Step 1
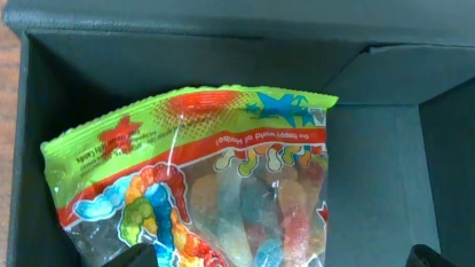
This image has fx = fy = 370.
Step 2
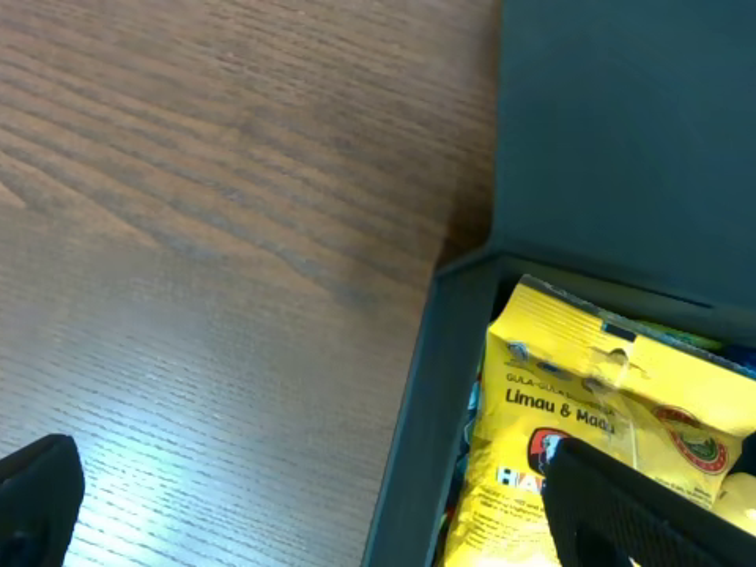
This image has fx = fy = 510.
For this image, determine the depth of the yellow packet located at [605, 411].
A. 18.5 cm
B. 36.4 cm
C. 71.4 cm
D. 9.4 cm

A. 18.5 cm

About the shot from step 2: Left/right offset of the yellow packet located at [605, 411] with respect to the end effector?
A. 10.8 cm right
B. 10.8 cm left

A. 10.8 cm right

